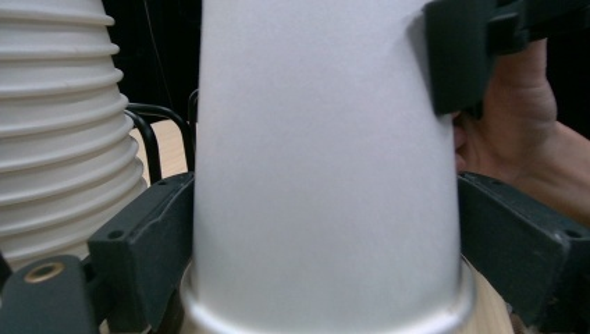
Which is further off, pixel x=139, y=48 or pixel x=152, y=135? -> pixel x=139, y=48
Which is further off, pixel x=281, y=297 or pixel x=98, y=192? -> pixel x=98, y=192
Which is further off, pixel x=544, y=82 or pixel x=221, y=78? -> pixel x=544, y=82
How far back from the lens is pixel x=391, y=185? -> 5.6 cm
Could you work out the distance between pixel x=221, y=78 and pixel x=391, y=185? -> 4.3 cm
Find the real distance, not the image one, between pixel x=139, y=48 and pixel x=281, y=297. -> 151.9 cm
